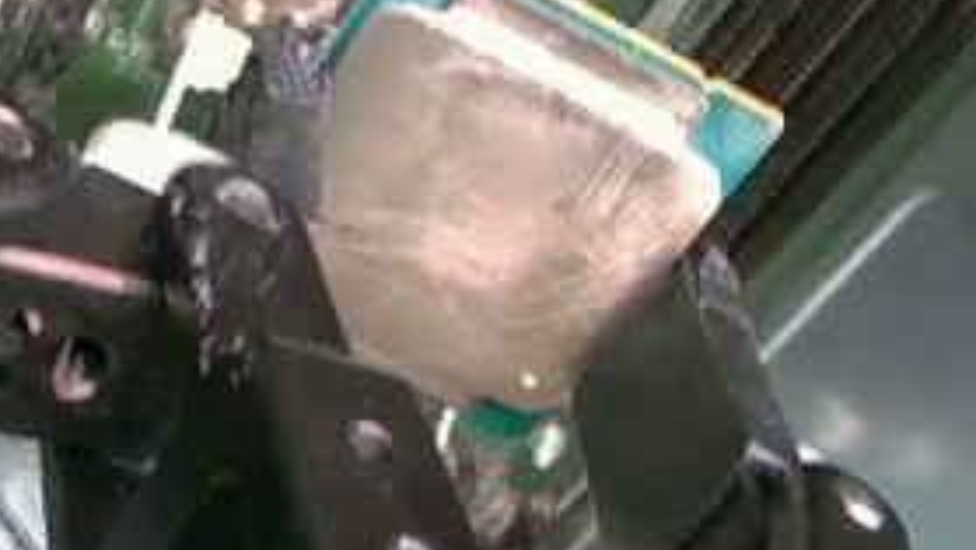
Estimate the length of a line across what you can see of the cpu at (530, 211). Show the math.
Real span ~ 4.0 cm
Endpoints: (328, 96), (650, 280)
Span in pixels = sqrt((650 - 328)**2 + (280 - 96)**2) = 371 px
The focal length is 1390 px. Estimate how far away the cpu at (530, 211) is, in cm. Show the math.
Distance = focal length * real span / span in pixels = 1390 * 4.0 / 371 = 15.0 cm
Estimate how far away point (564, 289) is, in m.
0.152
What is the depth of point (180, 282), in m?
0.105
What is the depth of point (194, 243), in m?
0.107
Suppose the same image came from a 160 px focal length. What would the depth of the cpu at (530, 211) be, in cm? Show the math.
Distance = focal length * real span / span in pixels = 160 * 4.0 / 371 = 1.7 cm
